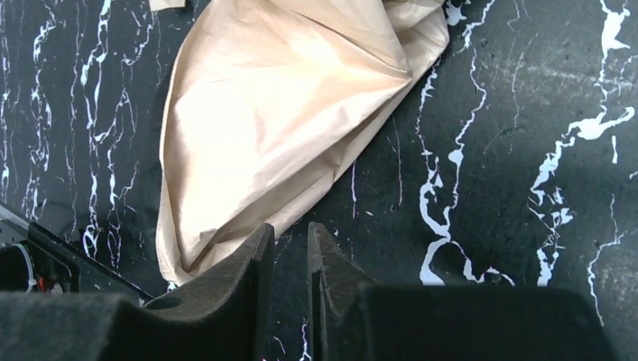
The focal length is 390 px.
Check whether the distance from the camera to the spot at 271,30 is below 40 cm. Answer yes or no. yes
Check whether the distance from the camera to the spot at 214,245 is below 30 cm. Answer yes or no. yes
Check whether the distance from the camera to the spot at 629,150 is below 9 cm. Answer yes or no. no
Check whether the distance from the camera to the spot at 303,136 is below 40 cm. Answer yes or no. yes
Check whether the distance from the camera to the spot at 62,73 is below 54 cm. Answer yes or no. yes
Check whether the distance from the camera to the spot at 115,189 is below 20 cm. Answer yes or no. no
